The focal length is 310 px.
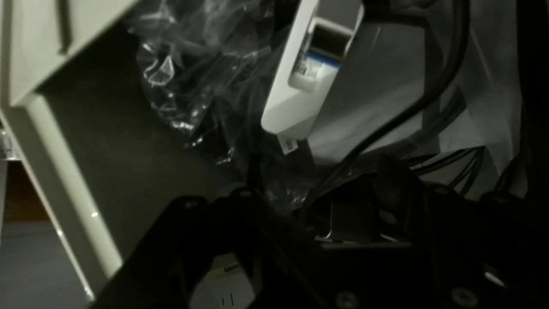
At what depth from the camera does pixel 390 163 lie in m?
0.160

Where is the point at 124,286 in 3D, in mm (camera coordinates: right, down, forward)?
(-37, 32, 77)

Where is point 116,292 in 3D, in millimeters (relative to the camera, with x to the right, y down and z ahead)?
(-38, 33, 75)

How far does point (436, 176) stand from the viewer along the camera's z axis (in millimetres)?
256

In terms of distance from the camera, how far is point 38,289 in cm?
37.3

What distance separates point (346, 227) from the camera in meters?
0.230

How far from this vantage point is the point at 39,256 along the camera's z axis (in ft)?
1.210

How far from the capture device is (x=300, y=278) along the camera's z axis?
0.074 m

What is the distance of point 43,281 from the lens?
1.229ft

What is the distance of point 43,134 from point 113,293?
104 mm

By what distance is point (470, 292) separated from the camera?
0.068 m

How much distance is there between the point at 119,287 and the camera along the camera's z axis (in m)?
0.077

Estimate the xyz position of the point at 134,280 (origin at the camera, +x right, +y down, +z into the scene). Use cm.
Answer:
(-3.5, 3.1, 7.9)
